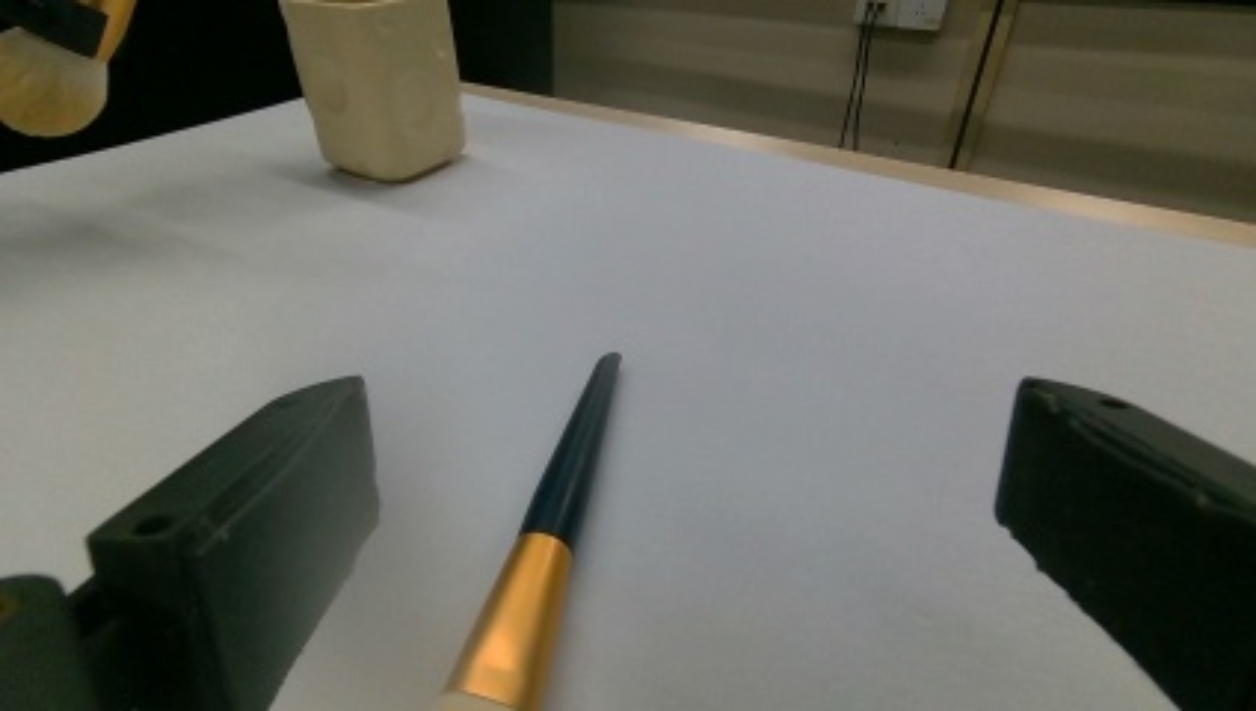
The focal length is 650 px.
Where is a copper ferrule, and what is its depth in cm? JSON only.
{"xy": [508, 653], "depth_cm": 15.2}
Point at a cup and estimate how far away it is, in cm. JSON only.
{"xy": [371, 45], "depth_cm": 37.7}
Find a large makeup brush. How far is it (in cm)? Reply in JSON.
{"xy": [57, 48], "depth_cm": 30.8}
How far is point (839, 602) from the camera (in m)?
0.18
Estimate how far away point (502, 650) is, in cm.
15.3
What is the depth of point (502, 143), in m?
0.49
